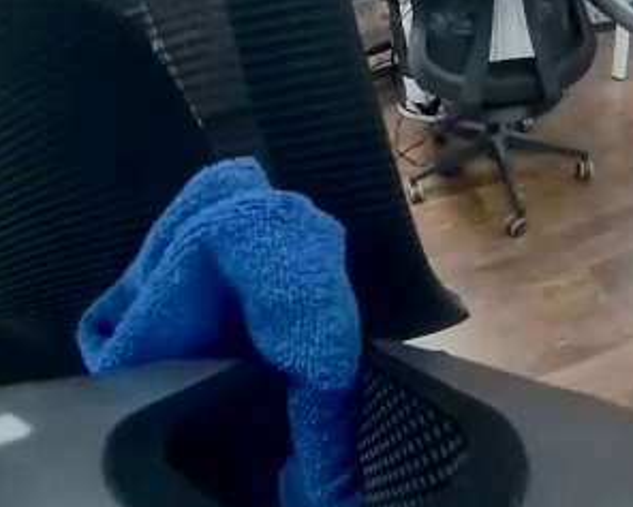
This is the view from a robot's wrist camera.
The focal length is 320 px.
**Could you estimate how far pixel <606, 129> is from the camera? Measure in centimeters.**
99.4 centimeters

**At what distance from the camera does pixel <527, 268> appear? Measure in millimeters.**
823 millimeters

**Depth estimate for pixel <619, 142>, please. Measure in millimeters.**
934 millimeters

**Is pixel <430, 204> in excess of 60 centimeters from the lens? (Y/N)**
Y

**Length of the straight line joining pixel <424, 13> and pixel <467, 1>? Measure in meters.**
0.109 meters

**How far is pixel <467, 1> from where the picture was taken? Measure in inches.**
21.4 inches

